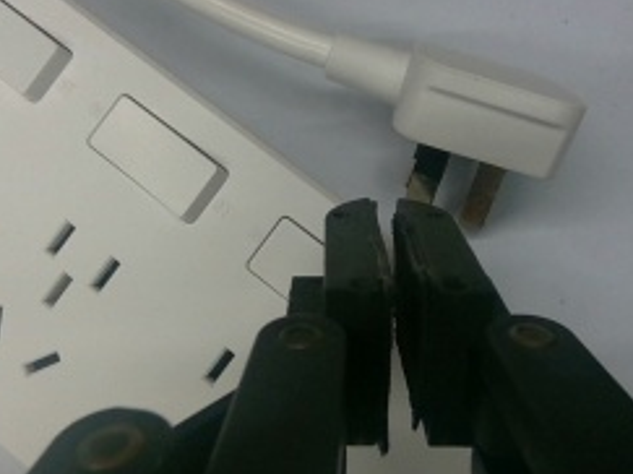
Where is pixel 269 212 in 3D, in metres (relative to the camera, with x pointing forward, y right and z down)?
(0.118, -0.010, -0.005)

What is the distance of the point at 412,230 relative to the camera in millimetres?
89

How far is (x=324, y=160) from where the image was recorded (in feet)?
0.466

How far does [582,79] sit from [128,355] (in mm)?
125

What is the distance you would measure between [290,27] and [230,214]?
0.042 metres

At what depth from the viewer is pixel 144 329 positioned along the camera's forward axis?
121 millimetres

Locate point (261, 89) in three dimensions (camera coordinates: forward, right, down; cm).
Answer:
(14.3, -1.4, -3.8)

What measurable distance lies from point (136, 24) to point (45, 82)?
1.35 inches

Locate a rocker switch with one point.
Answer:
(287, 256)

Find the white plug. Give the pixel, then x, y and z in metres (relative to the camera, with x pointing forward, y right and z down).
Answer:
(488, 126), at (0.106, 0.033, -0.021)

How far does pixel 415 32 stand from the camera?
14.1cm

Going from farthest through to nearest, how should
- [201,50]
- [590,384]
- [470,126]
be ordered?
[201,50], [470,126], [590,384]

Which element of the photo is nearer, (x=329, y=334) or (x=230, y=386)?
(x=329, y=334)

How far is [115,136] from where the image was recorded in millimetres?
121

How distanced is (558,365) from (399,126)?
61 millimetres

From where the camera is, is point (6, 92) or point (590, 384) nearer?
point (590, 384)

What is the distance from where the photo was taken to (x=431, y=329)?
7.4 centimetres

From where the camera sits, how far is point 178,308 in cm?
12.0

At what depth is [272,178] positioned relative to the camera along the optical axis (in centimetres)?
11.8
